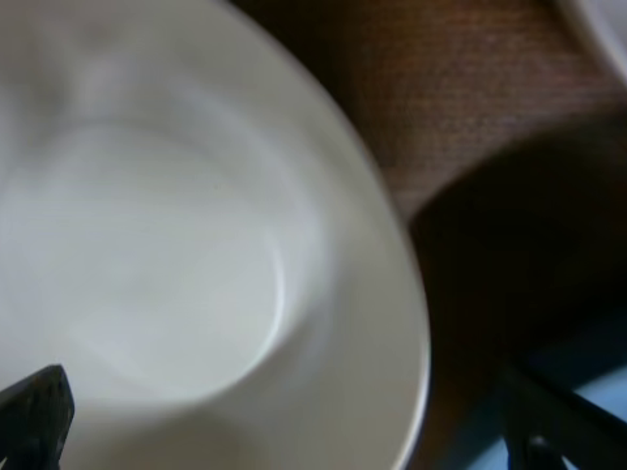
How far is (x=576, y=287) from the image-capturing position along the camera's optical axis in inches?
5.63

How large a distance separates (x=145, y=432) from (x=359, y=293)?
4.64 inches

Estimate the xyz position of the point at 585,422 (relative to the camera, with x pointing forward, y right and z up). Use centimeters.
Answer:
(7.2, 4.4, -3.0)

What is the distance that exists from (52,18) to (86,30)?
12 mm

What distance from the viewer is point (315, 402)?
0.548ft

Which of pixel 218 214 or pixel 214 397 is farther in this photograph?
pixel 214 397

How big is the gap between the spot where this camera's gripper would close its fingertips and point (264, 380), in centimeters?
7.6

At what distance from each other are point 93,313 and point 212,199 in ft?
0.238

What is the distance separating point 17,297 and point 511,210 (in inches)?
7.37

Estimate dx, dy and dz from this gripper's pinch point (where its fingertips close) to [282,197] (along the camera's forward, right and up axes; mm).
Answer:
(46, -1, 47)

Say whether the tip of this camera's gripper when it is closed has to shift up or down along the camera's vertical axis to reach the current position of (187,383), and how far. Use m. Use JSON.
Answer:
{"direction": "down", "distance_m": 0.026}

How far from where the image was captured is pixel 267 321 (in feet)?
0.515

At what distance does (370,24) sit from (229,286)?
0.097 m

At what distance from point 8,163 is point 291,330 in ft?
0.395

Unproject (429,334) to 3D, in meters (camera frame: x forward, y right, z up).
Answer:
(0.153, 0.040, -0.035)

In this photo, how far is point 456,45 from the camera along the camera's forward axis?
0.397ft

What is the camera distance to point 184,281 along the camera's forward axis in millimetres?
154

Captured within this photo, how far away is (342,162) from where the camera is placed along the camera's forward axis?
0.442ft

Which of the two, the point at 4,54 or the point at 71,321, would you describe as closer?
the point at 4,54

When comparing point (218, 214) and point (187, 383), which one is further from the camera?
point (187, 383)

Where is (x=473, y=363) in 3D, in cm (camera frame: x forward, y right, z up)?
(15.6, 5.6, -4.6)

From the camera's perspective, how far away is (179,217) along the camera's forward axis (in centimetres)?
14.5

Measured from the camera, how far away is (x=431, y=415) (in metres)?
0.165

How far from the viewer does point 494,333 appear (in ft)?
0.495

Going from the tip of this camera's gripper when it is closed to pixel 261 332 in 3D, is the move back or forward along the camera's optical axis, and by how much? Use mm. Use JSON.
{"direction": "forward", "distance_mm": 64}
